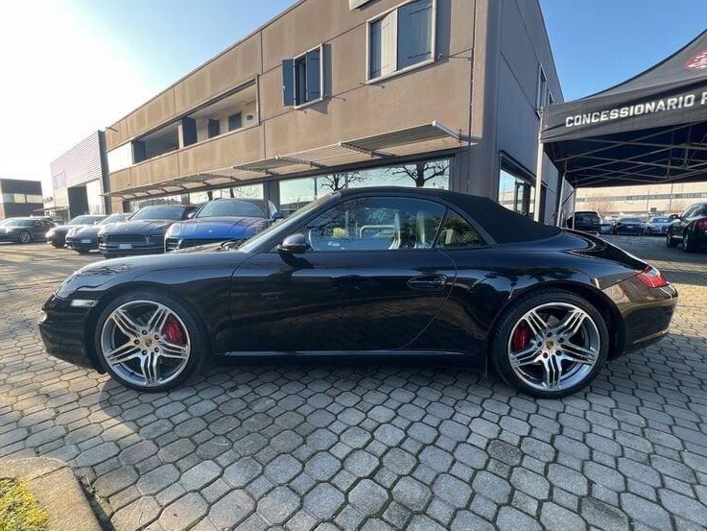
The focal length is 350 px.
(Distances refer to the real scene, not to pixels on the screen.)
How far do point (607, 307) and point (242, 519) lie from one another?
2.50 meters

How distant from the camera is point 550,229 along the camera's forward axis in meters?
2.69

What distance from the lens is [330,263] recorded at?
2.28m

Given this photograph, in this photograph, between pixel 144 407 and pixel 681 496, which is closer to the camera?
pixel 681 496

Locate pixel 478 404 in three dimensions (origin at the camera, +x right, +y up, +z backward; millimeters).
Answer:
(809, -904, -2274)

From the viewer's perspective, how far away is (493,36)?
7.23 metres

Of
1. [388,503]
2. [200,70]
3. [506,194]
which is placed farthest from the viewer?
[200,70]

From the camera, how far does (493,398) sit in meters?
2.35

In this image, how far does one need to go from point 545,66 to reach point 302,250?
51.6 ft

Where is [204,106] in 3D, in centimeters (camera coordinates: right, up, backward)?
(-643, 688, -1480)

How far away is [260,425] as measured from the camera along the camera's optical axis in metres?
2.05

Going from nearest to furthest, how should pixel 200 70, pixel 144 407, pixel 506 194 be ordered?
1. pixel 144 407
2. pixel 506 194
3. pixel 200 70

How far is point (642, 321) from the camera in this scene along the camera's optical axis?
94.5 inches

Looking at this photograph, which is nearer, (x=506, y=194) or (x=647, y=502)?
(x=647, y=502)

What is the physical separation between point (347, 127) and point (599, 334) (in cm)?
854

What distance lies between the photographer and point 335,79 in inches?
380

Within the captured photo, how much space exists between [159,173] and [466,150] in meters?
16.5

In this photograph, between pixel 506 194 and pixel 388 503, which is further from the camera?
pixel 506 194

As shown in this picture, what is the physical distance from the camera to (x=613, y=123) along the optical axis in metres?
4.80

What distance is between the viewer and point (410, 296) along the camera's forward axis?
2.27 m

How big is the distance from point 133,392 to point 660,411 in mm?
3487

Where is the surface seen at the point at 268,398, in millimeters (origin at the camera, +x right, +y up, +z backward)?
(-578, -894, -2344)

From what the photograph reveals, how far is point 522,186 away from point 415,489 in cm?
1148
